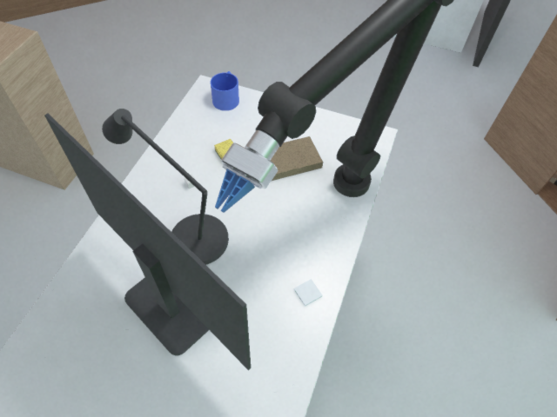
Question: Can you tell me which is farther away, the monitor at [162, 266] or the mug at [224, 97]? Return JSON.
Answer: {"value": "mug"}

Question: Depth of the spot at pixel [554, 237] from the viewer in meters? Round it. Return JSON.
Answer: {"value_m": 2.4}

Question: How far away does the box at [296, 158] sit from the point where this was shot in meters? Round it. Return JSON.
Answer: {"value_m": 1.4}

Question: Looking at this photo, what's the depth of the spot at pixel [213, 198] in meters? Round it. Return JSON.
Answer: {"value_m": 1.3}

